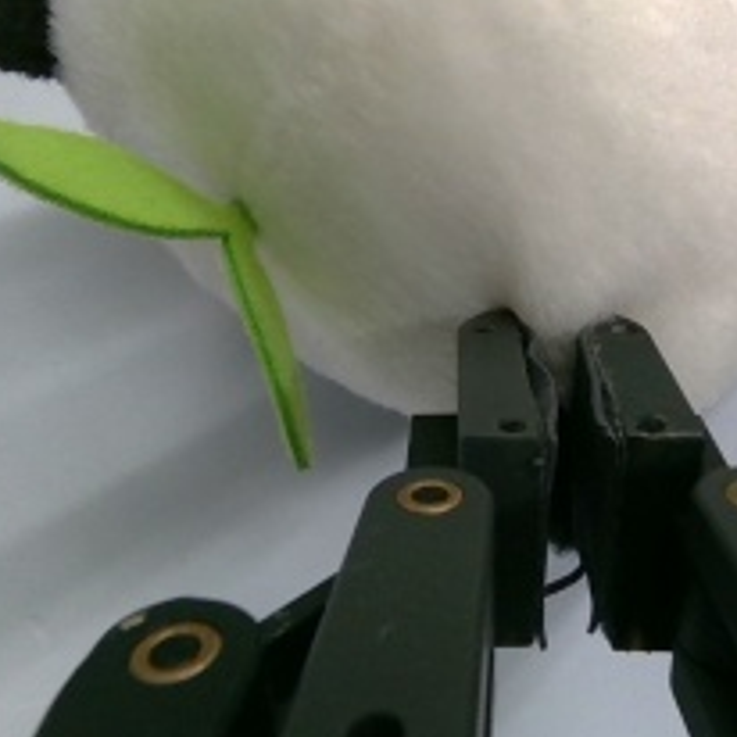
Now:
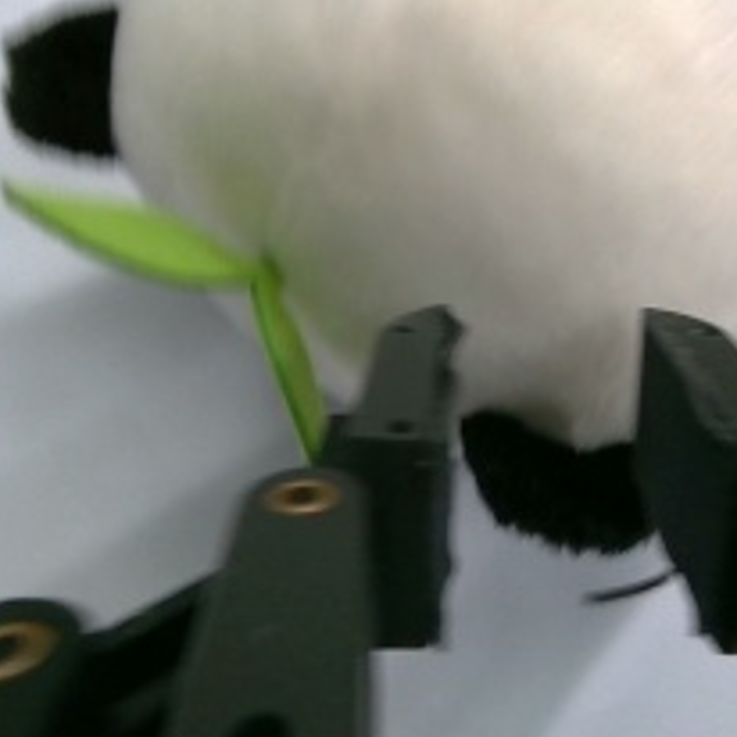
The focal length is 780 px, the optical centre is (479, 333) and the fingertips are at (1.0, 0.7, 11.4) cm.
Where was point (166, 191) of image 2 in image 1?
[118, 116]
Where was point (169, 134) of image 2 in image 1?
[125, 46]
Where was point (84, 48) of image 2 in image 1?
out of view
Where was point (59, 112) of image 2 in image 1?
out of view
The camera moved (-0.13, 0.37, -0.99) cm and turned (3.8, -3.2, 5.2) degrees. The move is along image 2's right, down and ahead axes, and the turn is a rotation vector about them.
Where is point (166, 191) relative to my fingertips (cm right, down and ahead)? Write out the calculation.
In image 1: (118, 116)
Lens distortion: small
With the camera's turn undone = (118, 116) rotated by (-3.8, 3.2, -5.2) degrees = (159, 205)
Parallax in y = 205 - 191 = 14 px
Pixels from centre = 205 - 333 = -128 px
Depth = (focal length * move down - pixels from centre * move ahead) / parallax = (780 * 0.37 - (-128) * (-0.99)) / 14 = (288.6 - 126.72) / 14 = 161.88 / 14 = 11.6 cm
Right of the camera = (x - centre x) * depth / focal length = (166 - 479) * 11.6 / 780 = -4.7 cm
Down from the camera = (y - centre y) * depth / focal length = (191 - 333) * 11.6 / 780 = -2.1 cm
From the fingertips = (right, down, depth) - fingertips = (-4.7, -2.1, 11.6) - (1.0, 0.7, 11.4) = (-5.7, -2.8, 0.2) cm
Between the fingers? no
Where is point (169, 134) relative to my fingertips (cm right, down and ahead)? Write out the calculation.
In image 1: (125, 46)
Lens distortion: small
With the camera's turn undone = (125, 46) rotated by (-3.8, 3.2, -5.2) degrees = (162, 139)
Parallax in x = 162 - 169 = -7 px, too small to triangulate
Depth by eye ≈ 11.8 cm
Right of the camera = (x - centre x) * depth / focal length = (169 - 479) * 11.8 / 780 = -4.7 cm
Down from the camera = (y - centre y) * depth / focal length = (134 - 333) * 11.8 / 780 = -3.0 cm
From the fingertips = (right, down, depth) - fingertips = (-4.7, -3.0, 11.8) - (1.0, 0.7, 11.4) = (-5.7, -3.7, 0.4) cm
Between the fingers? no
